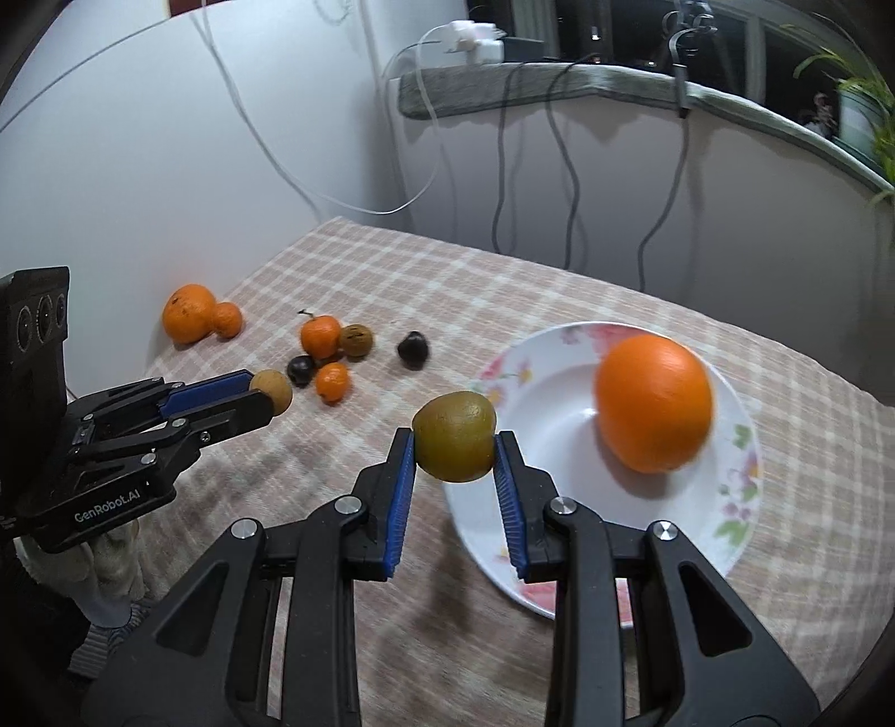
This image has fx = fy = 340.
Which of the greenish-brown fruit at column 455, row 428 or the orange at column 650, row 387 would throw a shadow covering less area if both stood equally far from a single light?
The greenish-brown fruit

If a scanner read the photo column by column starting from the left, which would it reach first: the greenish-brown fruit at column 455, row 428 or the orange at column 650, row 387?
The greenish-brown fruit

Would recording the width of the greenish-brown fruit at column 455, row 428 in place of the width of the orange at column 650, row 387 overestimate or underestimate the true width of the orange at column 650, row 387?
Underestimate

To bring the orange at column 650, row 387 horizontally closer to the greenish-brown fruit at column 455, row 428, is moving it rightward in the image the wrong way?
Yes

